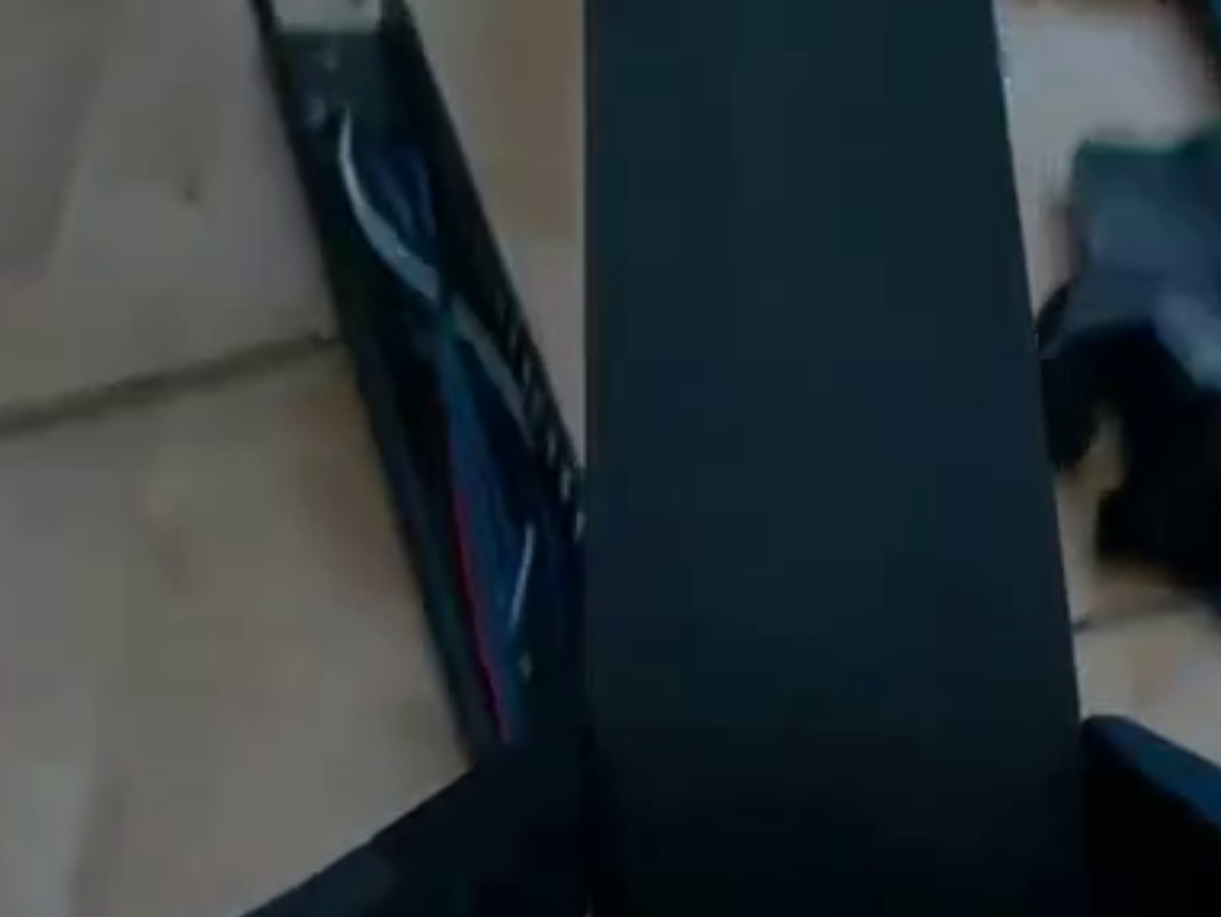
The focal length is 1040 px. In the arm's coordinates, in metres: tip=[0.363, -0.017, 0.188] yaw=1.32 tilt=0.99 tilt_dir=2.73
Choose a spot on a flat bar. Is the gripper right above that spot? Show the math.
Flat bar: pixel (809, 549)
Spot straight below the gripper: (830, 758)
Offset right in the picture ≈ -0.007 m
Offset up in the picture ≈ 0.013 m
Picture right, in the arm's axes = (cos(yaw), sin(yaw)) = (cos(1.32), sin(1.32)) = (0.248, 0.969)
Picture up, in the arm's axes = (-sin(yaw), cos(yaw)) = (-0.969, 0.248)
Move = offset right × picture right + offset up × picture up = -0.007 × (0.248, 0.969) + 0.013 × (-0.969, 0.248) = (-0.014, -0.004) m
Goal = tip + move = (0.363, -0.017) + (-0.014, -0.004) = (0.349, -0.021) m
Length of the move = √((-0.014)² + (-0.004)²) = 0.015 m
Lined up (within 0.02 m)? 0.015 < 0.02, so yes
